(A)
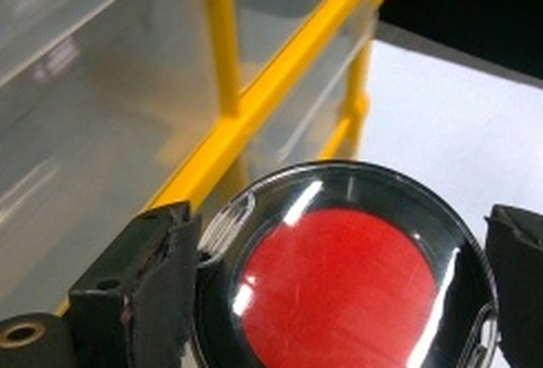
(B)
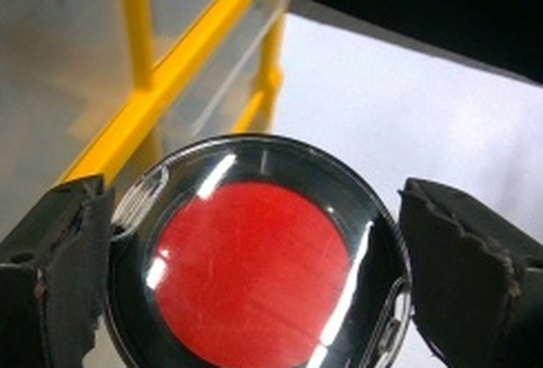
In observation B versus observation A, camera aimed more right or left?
right

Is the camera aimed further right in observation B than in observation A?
yes

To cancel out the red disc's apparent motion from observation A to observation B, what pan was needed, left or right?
left

